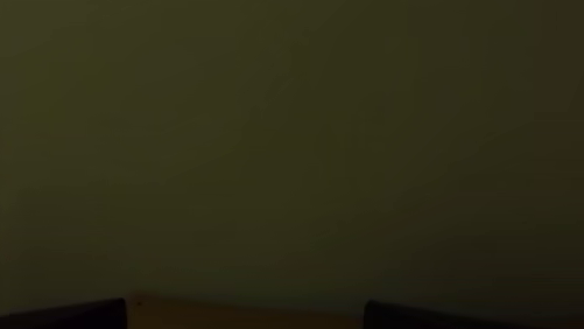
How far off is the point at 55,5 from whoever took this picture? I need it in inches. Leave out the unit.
18.6
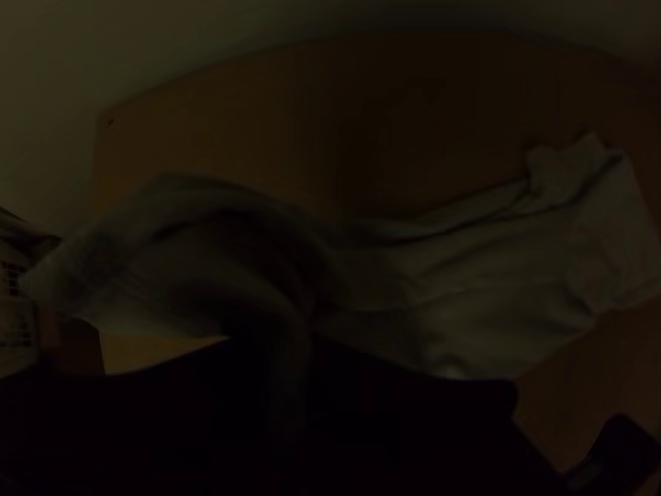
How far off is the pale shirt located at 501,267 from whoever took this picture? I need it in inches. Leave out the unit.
8.9
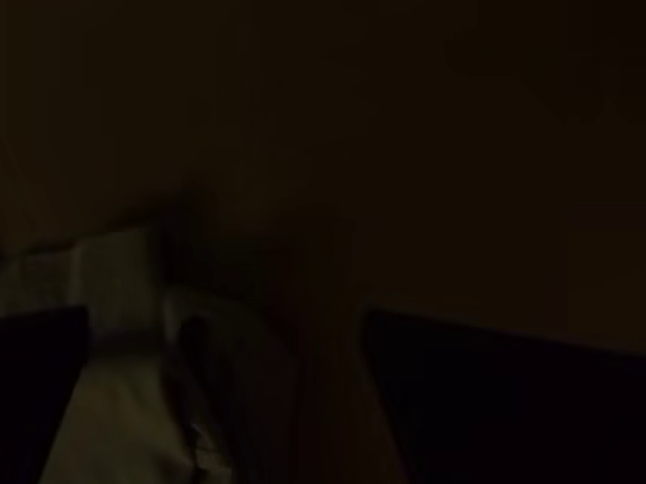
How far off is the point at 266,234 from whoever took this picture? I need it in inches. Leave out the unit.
8.3
